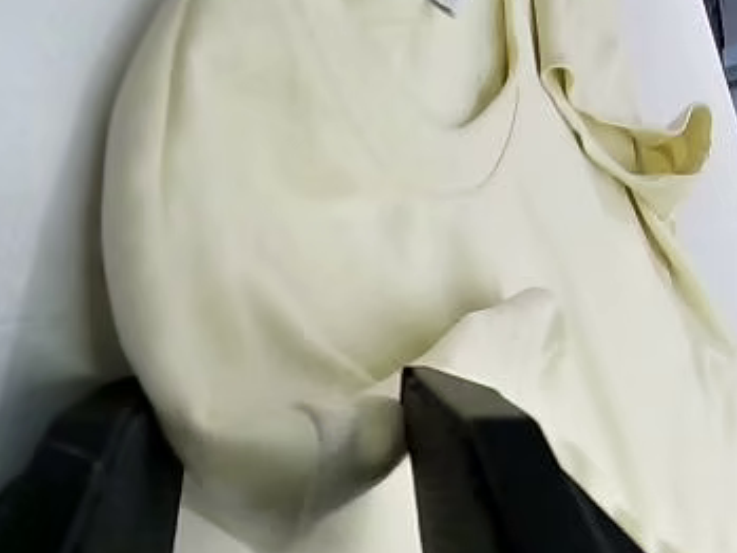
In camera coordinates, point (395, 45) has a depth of 172 mm.
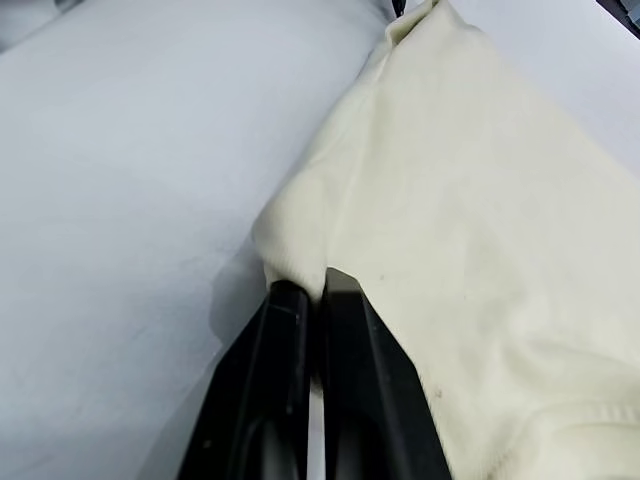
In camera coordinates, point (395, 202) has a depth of 129 mm.
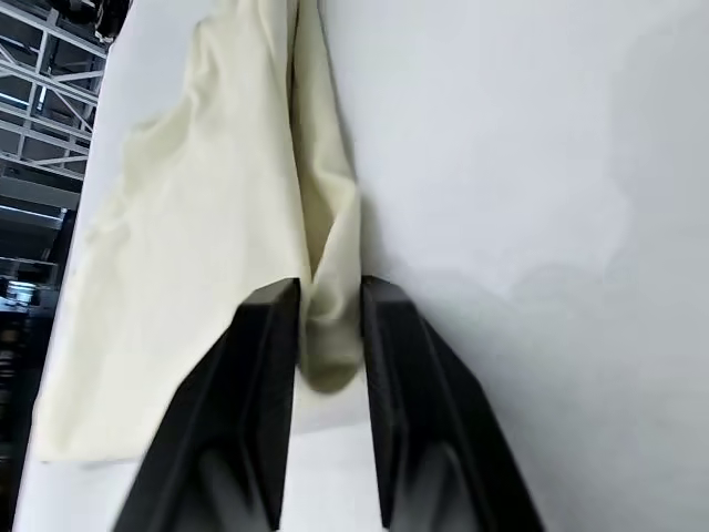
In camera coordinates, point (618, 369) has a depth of 64 mm.
